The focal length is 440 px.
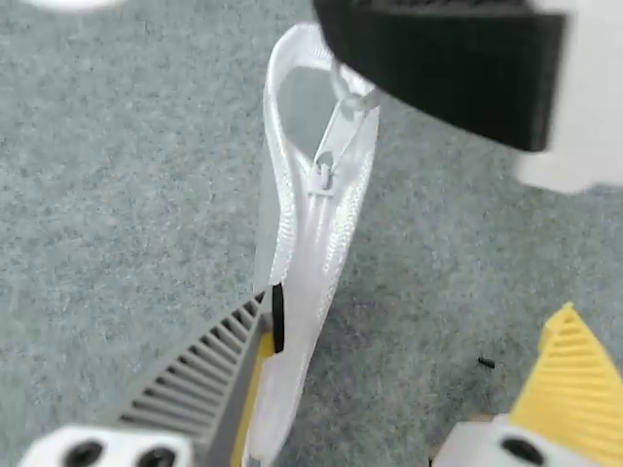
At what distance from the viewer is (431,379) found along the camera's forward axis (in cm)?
36.0

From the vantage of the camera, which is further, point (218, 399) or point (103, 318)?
point (103, 318)

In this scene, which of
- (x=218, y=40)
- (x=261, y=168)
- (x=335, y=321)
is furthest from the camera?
(x=218, y=40)

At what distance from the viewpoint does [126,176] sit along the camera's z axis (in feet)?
1.194

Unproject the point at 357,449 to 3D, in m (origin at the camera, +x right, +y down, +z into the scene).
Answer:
(0.040, 0.160, 0.323)

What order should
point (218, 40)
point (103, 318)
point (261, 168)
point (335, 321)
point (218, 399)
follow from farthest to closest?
point (218, 40) > point (261, 168) > point (335, 321) > point (103, 318) > point (218, 399)

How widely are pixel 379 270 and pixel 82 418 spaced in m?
0.249

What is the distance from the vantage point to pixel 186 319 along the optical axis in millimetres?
330

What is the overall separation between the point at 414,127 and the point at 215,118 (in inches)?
8.13

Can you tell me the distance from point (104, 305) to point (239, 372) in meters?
0.260

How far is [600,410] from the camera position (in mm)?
88

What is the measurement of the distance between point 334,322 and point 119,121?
9.87 inches

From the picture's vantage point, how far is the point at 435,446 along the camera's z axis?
33.9cm

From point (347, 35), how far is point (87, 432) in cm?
10.0

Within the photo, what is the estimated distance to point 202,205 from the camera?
371mm

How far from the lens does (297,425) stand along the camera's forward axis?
0.319 m

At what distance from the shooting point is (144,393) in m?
0.086

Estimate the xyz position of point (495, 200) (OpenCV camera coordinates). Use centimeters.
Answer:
(19.8, -3.0, 45.6)

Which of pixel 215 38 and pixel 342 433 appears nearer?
pixel 342 433

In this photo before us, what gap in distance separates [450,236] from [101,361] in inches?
12.37

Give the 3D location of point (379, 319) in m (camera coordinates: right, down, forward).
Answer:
(0.064, 0.075, 0.370)

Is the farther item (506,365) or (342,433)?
(506,365)

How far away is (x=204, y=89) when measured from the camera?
41.8 cm
